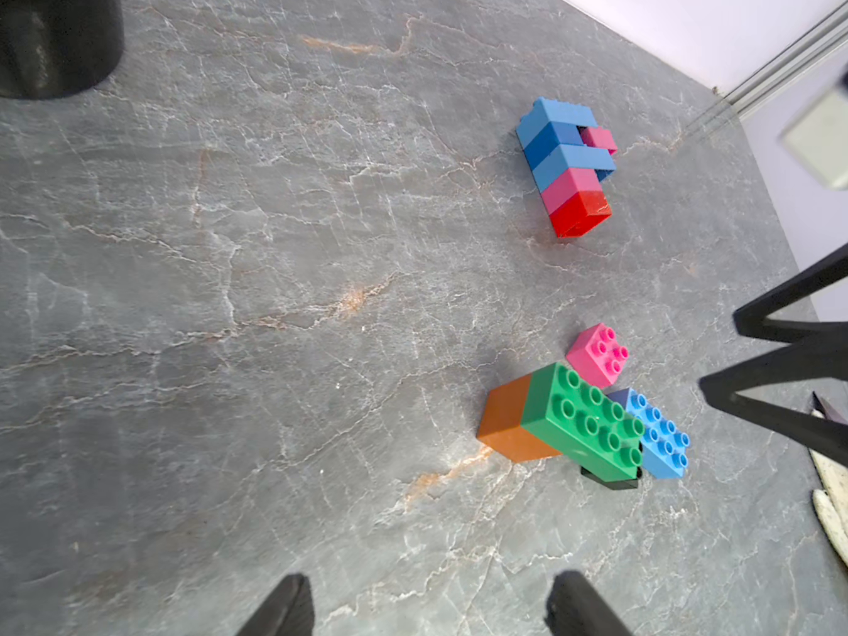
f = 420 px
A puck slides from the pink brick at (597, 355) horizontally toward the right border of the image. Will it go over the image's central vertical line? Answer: no
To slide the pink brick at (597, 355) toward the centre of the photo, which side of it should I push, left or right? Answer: right
